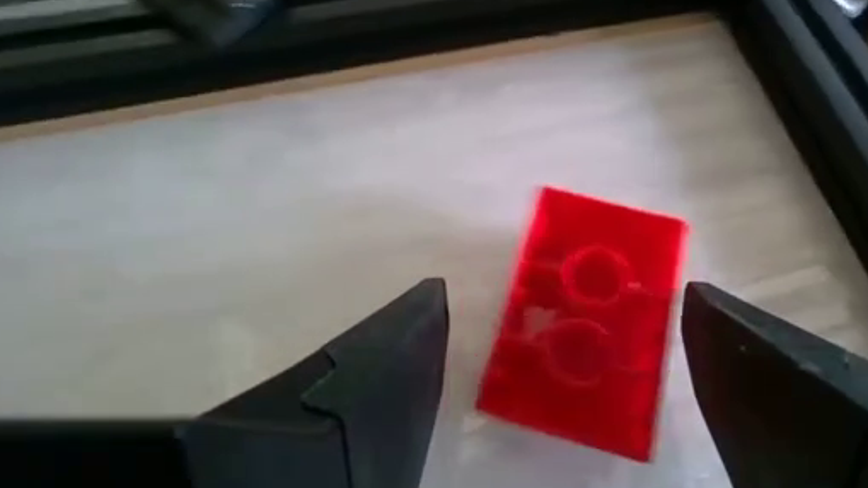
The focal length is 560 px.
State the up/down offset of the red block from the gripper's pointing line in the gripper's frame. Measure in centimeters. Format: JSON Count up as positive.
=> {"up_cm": -0.6}
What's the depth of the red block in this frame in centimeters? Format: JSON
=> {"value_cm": 11.5}
